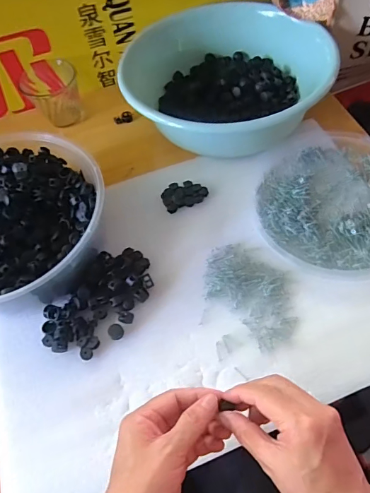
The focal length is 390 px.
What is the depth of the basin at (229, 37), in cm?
61.0
